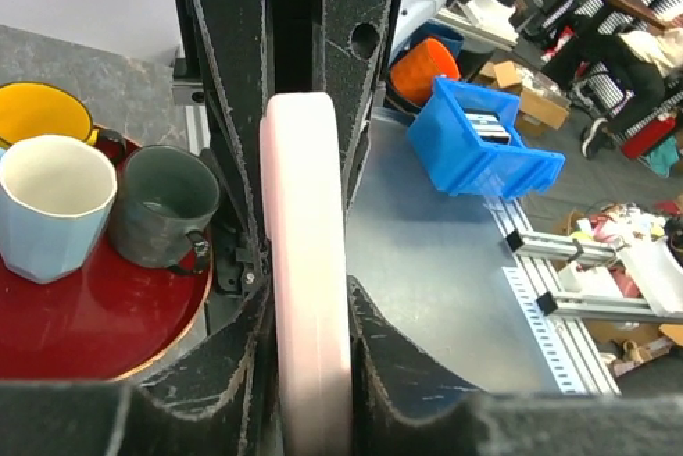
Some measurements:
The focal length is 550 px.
The gripper tips — how far from the pale mug at pixel 50,203, in centimeters? No need to be exact. Answer in a sentence.
Measured from the fingertips, the pale mug at pixel 50,203 is 32 cm away.
How far must you still advance to be level with the yellow mug at pixel 20,110, in centimeters? No need to be exact. Answer in a sentence.
Measured along the approach axis, the fingertips are short of the yellow mug at pixel 20,110 by 29 cm.
how far the pink-cased phone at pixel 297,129 from gripper fingers
Give it in centimeters. No need to be exact. Tell me briefly.
Distance from the fingertips to the pink-cased phone: 6 cm.
How far left or right should I steer the arm to line up with the yellow mug at pixel 20,110, in centimeters? No need to be exact. Answer in a sentence.
The left/right displacement of the yellow mug at pixel 20,110 relative to the tool tip is 26 cm to the left.
